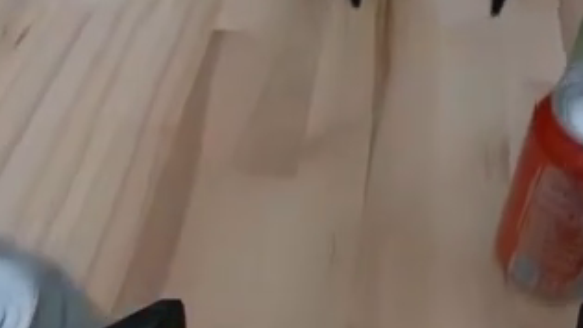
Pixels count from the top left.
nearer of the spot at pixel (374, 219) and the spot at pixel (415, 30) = The spot at pixel (374, 219)
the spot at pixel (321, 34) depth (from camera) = 0.50 meters
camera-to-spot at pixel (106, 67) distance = 0.50 meters
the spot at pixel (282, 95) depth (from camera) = 0.45 meters
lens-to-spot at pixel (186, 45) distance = 0.51 meters
